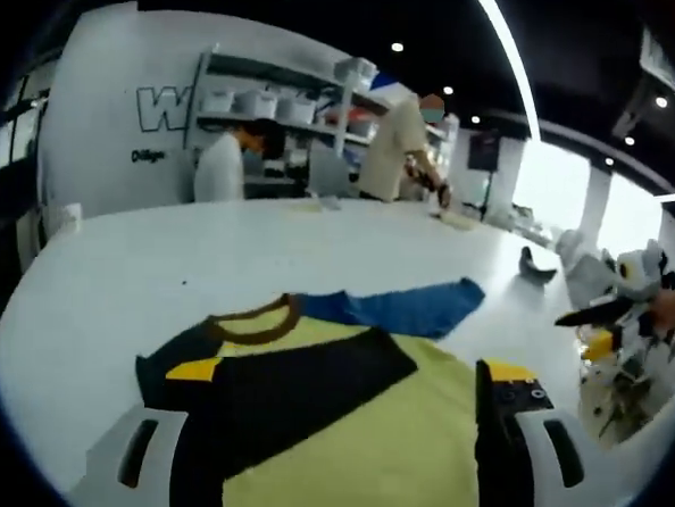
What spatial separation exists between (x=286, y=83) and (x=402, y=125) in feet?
5.606

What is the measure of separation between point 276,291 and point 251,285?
0.153ft

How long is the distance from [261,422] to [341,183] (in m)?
2.590

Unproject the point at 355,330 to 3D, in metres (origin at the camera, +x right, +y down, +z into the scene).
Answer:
(0.024, 0.107, 0.325)

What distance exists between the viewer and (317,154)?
2.450 m

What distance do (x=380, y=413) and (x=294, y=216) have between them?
0.754m

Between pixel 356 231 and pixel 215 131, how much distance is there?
6.759 ft

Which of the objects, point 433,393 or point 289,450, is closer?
point 289,450

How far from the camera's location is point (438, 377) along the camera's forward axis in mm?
257

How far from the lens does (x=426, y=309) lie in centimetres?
40.2

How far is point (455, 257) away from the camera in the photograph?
2.390 ft

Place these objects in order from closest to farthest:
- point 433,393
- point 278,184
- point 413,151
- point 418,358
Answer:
point 433,393
point 418,358
point 413,151
point 278,184

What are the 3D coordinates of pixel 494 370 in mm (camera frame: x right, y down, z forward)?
(63, 47, 73)

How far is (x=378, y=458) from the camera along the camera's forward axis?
15.6 centimetres

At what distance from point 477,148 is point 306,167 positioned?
1748mm

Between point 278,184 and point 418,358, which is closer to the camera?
point 418,358

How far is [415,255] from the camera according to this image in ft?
2.230

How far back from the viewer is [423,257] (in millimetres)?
676

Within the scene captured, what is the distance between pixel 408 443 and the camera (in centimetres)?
17.1

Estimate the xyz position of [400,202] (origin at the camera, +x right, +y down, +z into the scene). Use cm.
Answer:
(46.7, -37.9, 173.1)

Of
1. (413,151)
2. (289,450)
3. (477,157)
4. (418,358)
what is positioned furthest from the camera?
(477,157)

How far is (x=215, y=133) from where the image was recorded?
1.962 m

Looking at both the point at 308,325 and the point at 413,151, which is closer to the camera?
the point at 308,325
